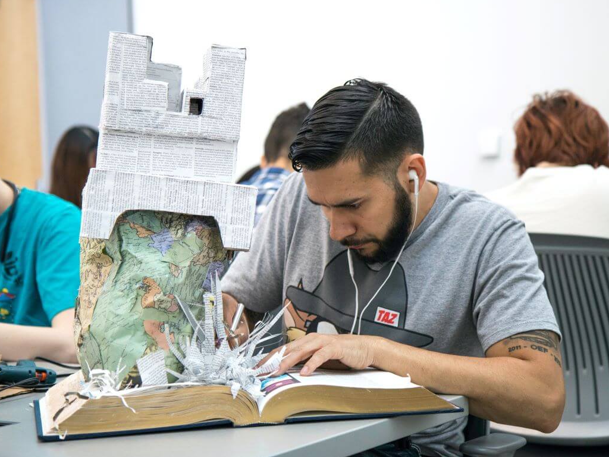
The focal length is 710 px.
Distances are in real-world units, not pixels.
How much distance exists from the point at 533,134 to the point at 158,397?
1796mm

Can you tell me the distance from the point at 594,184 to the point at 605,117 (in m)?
0.84

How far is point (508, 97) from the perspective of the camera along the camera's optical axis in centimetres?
295

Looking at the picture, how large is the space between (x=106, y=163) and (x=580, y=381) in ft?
4.06

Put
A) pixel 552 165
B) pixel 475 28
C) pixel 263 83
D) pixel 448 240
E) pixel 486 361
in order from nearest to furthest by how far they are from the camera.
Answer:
1. pixel 486 361
2. pixel 448 240
3. pixel 552 165
4. pixel 475 28
5. pixel 263 83

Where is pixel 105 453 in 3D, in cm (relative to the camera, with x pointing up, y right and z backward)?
(-23, -21, -73)

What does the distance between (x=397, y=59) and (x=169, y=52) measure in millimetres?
1404

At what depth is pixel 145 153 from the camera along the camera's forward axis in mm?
924

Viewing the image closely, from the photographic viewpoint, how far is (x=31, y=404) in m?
1.01

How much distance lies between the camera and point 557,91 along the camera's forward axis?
233 centimetres

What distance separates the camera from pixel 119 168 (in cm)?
91

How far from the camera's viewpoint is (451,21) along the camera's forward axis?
310 cm

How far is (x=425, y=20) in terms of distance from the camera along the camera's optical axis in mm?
3191

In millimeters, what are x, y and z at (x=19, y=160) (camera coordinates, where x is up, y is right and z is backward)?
(395, -1668, -4152)

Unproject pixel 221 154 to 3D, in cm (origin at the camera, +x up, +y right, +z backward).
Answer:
(10, -11, -95)

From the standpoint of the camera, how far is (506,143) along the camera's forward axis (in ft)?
9.71

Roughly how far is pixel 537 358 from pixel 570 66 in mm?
1975

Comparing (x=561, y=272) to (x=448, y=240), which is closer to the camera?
(x=448, y=240)

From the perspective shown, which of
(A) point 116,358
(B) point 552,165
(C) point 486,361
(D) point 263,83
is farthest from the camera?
(D) point 263,83

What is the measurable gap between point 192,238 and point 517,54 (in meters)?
2.34

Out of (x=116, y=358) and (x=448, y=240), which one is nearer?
(x=116, y=358)

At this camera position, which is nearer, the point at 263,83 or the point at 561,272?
the point at 561,272

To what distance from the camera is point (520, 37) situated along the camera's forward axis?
9.51ft
